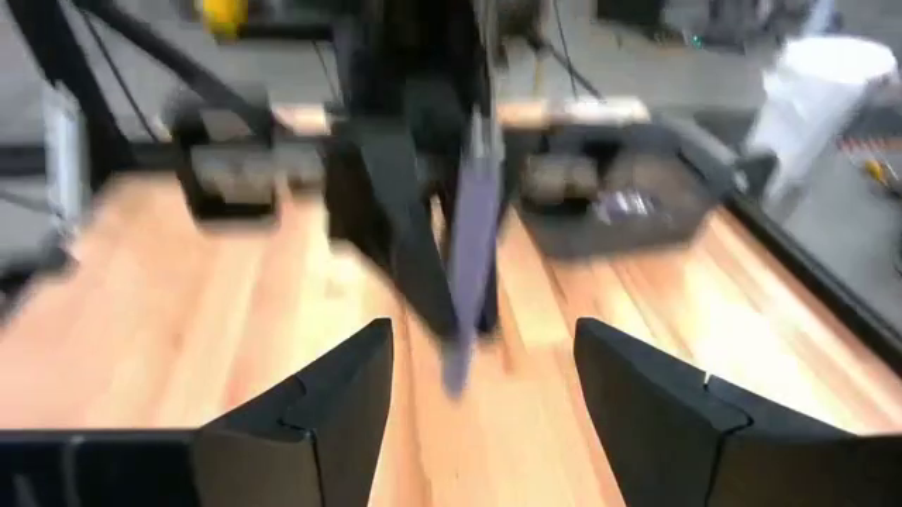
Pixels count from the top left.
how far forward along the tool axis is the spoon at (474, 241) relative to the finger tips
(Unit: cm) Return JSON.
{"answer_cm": 4.0}
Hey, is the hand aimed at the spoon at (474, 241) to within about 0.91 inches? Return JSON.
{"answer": true}
